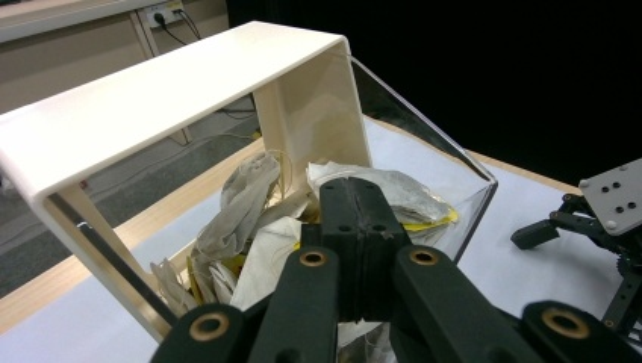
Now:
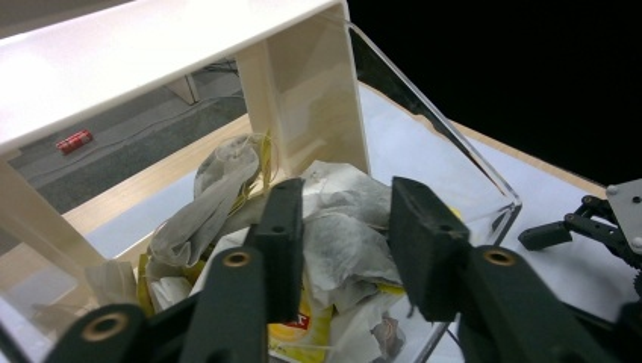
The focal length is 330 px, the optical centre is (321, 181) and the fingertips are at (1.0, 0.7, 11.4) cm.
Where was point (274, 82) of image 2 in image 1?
[284, 109]
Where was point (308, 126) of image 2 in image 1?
[312, 144]
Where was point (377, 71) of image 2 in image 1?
[370, 90]
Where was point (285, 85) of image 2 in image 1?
[295, 111]
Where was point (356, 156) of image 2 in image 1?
[360, 161]
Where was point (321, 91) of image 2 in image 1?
[323, 113]
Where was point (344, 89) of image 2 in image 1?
[346, 109]
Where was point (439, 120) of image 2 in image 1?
[425, 122]
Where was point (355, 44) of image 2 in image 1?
[355, 72]
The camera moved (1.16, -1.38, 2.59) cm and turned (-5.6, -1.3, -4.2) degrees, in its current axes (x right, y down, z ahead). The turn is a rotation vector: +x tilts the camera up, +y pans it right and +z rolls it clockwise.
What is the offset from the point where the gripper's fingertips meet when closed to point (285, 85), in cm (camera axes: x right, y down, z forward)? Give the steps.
Match in image 1: (295, 111)
Lens distortion: small
With the camera's turn undone = (295, 111) rotated by (5.6, 1.3, 4.2) degrees = (308, 75)
Shift in x = 308 - 285 = 23 px
Pixels from centre = 308 - 321 = -13 px
Depth = (focal length * move right - pixels from centre * move ahead) / shift = (330 * 1.16 - (-13) * 2.59) / 23 = (382.8 - (-33.67)) / 23 = 416.47 / 23 = 18.1 cm
Right of the camera = (x - centre x) * depth / focal length = (285 - 321) * 18.1 / 330 = -2.0 cm
Down from the camera = (y - centre y) * depth / focal length = (85 - 181) * 18.1 / 330 = -5.3 cm
From the fingertips = (right, down, depth) - fingertips = (-2.0, -5.3, 18.1) - (1.0, 0.7, 11.4) = (-3.0, -6.0, 6.7) cm
Would the fingertips close on that exact spot? no
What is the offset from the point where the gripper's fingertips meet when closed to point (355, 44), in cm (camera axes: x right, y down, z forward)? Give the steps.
Match in image 1: (355, 72)
Lens distortion: small, but there's too little parallax to triangulate reliably
Estimated depth: about 13.2 cm
Right of the camera = (x - centre x) * depth / focal length = (355 - 321) * 13.2 / 330 = 1.4 cm
Down from the camera = (y - centre y) * depth / focal length = (44 - 181) * 13.2 / 330 = -5.5 cm
From the fingertips = (right, down, depth) - fingertips = (1.4, -5.5, 13.2) - (1.0, 0.7, 11.4) = (0.4, -6.2, 1.8) cm
Would the fingertips close on that exact spot? no
